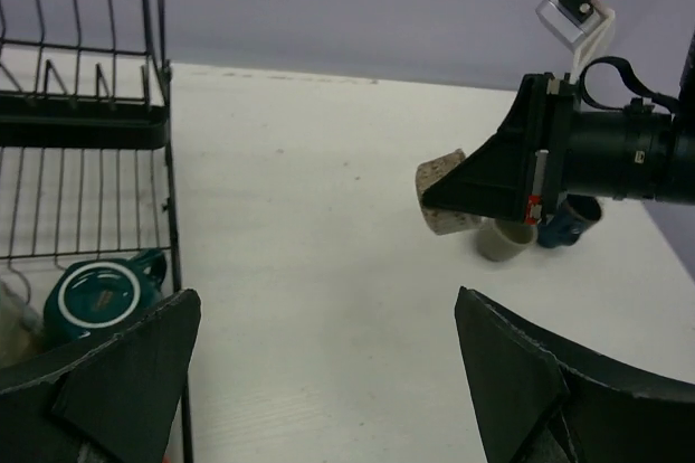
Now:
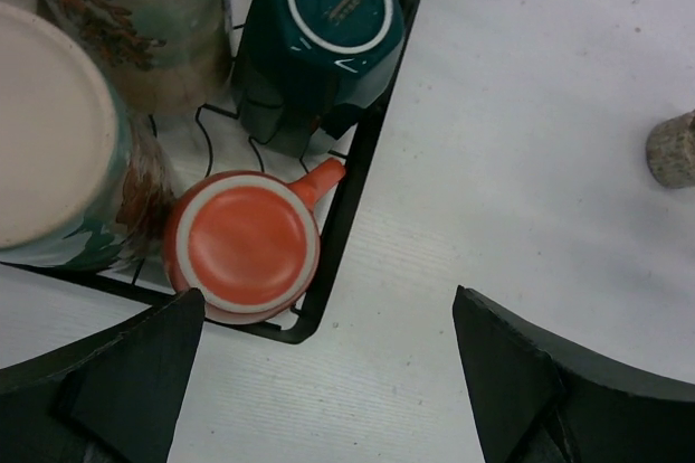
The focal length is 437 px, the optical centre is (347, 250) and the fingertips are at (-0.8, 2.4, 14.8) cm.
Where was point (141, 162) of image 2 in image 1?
out of view
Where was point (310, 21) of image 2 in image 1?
[81, 318]
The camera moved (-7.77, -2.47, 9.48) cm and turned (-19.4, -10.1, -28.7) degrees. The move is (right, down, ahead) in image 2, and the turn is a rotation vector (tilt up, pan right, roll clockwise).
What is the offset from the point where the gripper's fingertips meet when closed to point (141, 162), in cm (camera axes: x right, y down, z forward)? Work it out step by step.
Same point in image 1: out of view, so can't triangulate
Depth ≈ 16.5 cm
Right of the camera = (x - centre x) · depth / focal length = (141 - 347) · 16.5 / 437 = -7.8 cm
Down from the camera = (y - centre y) · depth / focal length = (162 - 250) · 16.5 / 437 = -3.3 cm
From the fingertips = (right, down, depth) - fingertips = (-7.8, -3.3, 16.5) - (-0.8, 2.4, 14.8) = (-7.0, -5.7, 1.7) cm
Would the fingertips close on that exact spot? no
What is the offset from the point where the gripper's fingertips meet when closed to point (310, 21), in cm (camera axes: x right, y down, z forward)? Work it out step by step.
Same point in image 1: (81, 318)
Lens distortion: small
With the camera's turn undone = (81, 318) rotated by (19.4, 10.1, 28.7) degrees = (201, 61)
Shift in x = 201 - 310 = -109 px
Pixels from centre = 201 - 347 = -146 px
Depth = (focal length · move right - pixels from centre · move ahead) / shift = (437 · (-7.77) - (-146) · 9.48) / (-109) = (-3395.49 - (-1384.08)) / (-109) = -2011.41 / (-109) = 18.5 cm
Right of the camera = (x - centre x) · depth / focal length = (310 - 347) · 18.5 / 437 = -1.6 cm
Down from the camera = (y - centre y) · depth / focal length = (21 - 250) · 18.5 / 437 = -9.7 cm
From the fingertips = (right, down, depth) - fingertips = (-1.6, -9.7, 18.5) - (-0.8, 2.4, 14.8) = (-0.8, -12.1, 3.7) cm
Would the fingertips close on that exact spot? no
